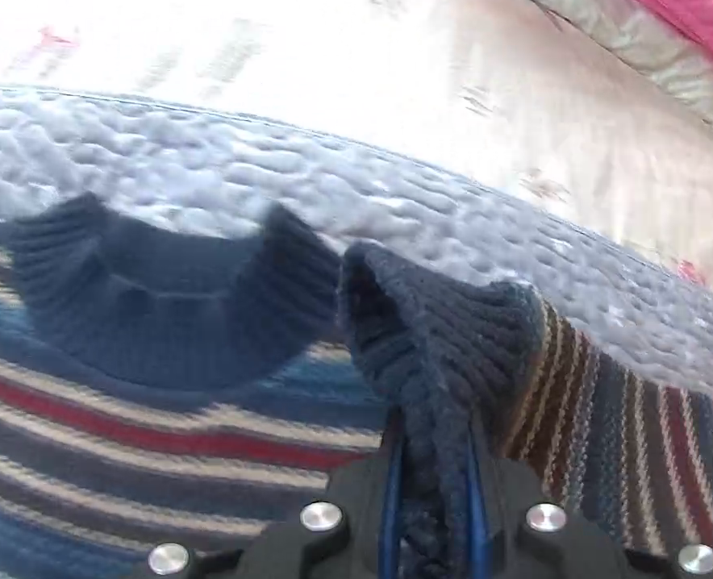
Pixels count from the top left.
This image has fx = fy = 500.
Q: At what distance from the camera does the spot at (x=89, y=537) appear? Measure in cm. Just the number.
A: 16.4
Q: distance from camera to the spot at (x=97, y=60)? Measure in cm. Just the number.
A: 30.2
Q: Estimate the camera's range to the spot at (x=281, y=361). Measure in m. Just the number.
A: 0.224
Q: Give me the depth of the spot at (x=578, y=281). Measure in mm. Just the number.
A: 331
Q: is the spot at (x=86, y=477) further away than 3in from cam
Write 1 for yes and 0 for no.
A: 1
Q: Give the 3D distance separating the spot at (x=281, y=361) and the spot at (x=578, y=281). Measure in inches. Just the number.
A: 8.9
